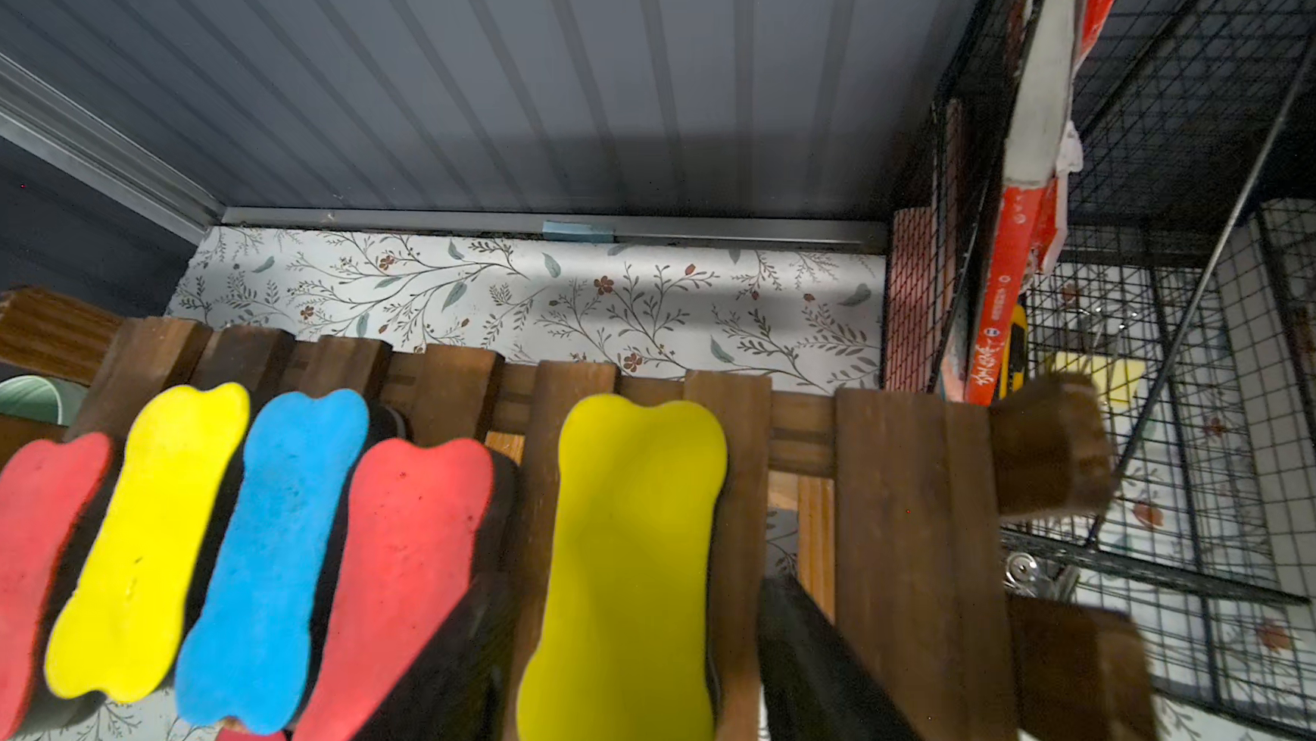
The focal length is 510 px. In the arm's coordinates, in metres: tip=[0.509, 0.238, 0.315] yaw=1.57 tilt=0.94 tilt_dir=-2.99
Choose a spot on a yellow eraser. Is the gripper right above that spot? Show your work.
Yellow eraser: pixel (626, 540)
Going straight down, the gripper lands at: (648, 600)
Gap right in the image ≈ -0.006 m
Gap up in the image ≈ 0.010 m
Image right, in the arm's axes = (cos(yaw), sin(yaw)) = (cos(1.57), sin(1.57)) = (0.001, 1.000)
Image up, in the arm's axes = (-sin(yaw), cos(yaw)) = (-1.000, 0.001)
Move = gap right × image right + gap up × image up = -0.006 × (0.001, 1.000) + 0.010 × (-1.000, 0.001) = (-0.010, -0.006) m
Goal = tip + move = (0.509, 0.238) + (-0.010, -0.006) = (0.499, 0.232) m
Distance to move = √((-0.010)² + (-0.006)²) = 0.012 m
Lined up (within 0.02 m)? 0.012 < 0.02, so yes
